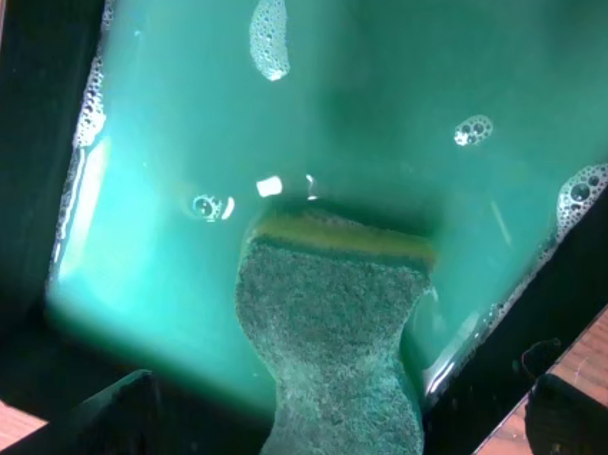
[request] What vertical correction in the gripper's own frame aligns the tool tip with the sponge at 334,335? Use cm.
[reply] down 3cm
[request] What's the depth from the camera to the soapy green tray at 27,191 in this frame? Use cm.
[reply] 17cm
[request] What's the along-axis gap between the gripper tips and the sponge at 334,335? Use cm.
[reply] 6cm
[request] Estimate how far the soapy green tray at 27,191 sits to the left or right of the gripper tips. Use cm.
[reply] left 11cm
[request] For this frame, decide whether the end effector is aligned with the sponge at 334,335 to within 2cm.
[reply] no
